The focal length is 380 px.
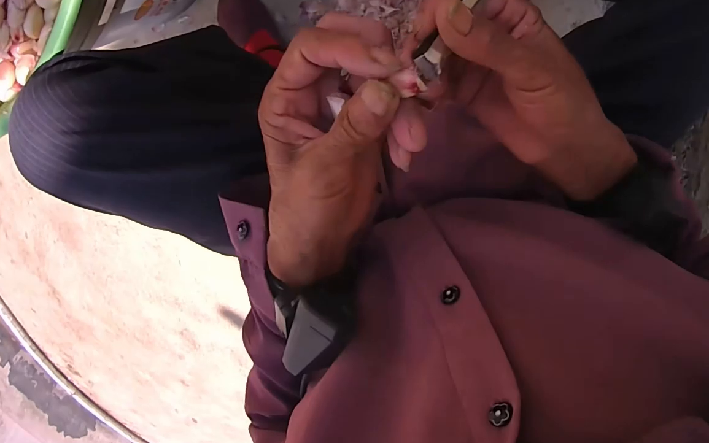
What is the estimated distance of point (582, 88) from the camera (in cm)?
16.0

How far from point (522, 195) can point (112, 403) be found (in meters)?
2.197

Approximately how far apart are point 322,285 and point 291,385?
9.9 centimetres

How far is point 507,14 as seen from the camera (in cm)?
16.3

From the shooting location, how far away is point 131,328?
1.095m

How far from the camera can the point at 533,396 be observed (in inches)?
5.53

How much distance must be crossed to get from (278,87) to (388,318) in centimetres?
15.0

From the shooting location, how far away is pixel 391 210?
0.959 ft

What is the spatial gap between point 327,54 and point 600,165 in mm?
170

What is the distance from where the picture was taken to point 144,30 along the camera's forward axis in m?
0.563

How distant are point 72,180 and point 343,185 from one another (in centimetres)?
19.6

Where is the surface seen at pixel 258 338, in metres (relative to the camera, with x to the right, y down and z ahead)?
(-0.074, 0.092, 0.277)

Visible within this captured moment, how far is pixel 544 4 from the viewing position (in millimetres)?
548

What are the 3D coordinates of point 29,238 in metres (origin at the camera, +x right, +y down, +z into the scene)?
(-1.073, 0.115, 0.903)

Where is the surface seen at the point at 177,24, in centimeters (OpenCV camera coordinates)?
(-33.8, -34.8, 57.3)

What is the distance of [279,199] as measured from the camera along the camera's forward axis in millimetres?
200

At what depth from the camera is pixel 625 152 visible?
18.8cm
